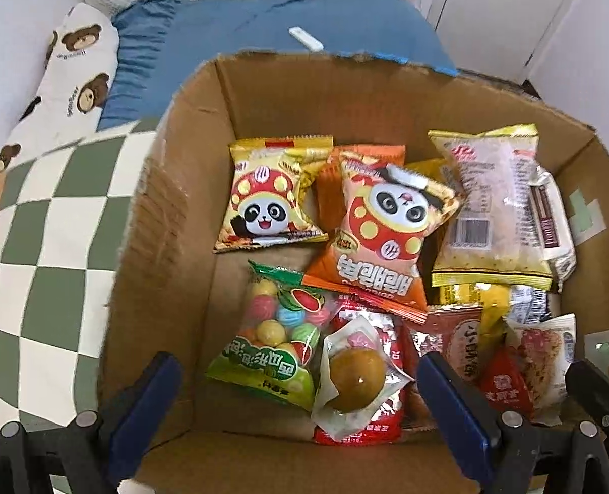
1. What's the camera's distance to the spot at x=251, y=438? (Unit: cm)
about 18.2 centimeters
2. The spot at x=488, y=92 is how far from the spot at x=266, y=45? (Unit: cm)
about 95.6 centimeters
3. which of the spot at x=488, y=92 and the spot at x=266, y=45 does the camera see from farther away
the spot at x=266, y=45
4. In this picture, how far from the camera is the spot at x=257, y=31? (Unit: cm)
about 92.1 centimeters
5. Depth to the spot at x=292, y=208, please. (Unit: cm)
about 20.6 centimeters
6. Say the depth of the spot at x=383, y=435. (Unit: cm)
about 18.3 centimeters
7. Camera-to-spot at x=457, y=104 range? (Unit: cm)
about 19.6 centimeters
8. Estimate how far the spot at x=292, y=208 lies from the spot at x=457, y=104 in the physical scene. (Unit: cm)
about 15.0 centimeters
